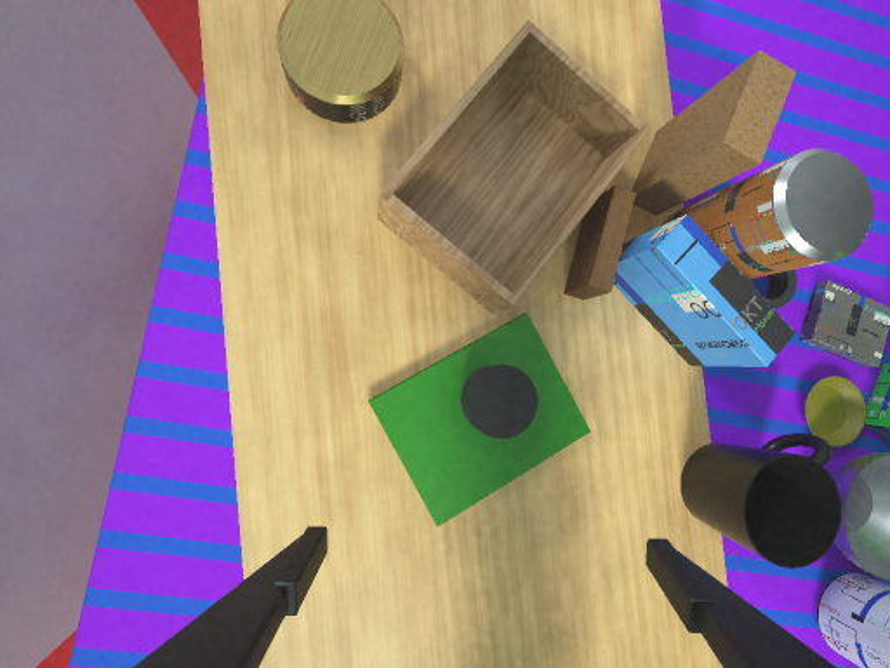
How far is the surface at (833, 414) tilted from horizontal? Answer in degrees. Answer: approx. 0 degrees
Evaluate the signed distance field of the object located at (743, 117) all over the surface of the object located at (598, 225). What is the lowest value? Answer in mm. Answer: approx. 21 mm
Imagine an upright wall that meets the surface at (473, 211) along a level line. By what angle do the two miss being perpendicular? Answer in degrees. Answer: approx. 0 degrees
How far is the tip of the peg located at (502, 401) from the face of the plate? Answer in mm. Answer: approx. 20 mm
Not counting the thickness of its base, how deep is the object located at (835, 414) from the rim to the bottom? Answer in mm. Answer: approx. 8 mm
